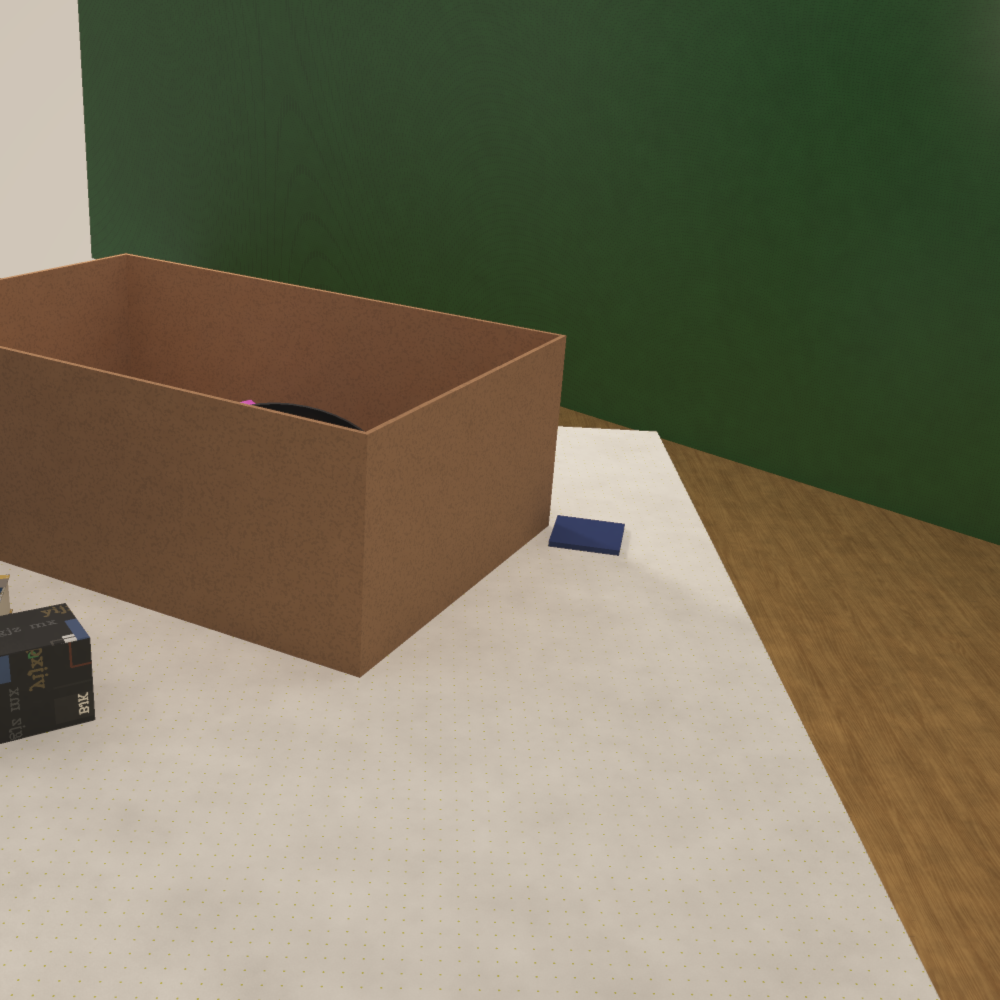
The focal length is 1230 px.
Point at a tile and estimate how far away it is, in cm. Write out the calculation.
Position in the image: (587, 535)
Opposite edges: (552, 530), (621, 539)
Size in pixels = sqrt((621 - 552)**2 + (539 - 530)**2) = 70 px
True size ~ 7.7 cm
Distance = focal length * true size / size in pixels = 1230 * 7.7 / 70 = 135.3 cm
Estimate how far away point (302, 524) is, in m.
1.026
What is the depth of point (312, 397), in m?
1.473
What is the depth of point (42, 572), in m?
1.188
